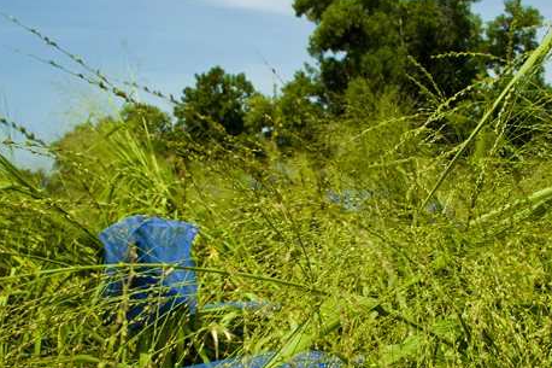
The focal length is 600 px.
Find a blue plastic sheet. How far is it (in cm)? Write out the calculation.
Location: (151, 279)
Edge pixels: (139, 216), (162, 315)
Apparent size = sqrt((162 - 139)^2 + (315 - 216)^2) = 102 px
Real size ≈ 42.2 cm
Distance from the camera = focal length * real size / apparent size = 600 * 42.2 / 102 = 248.2 cm
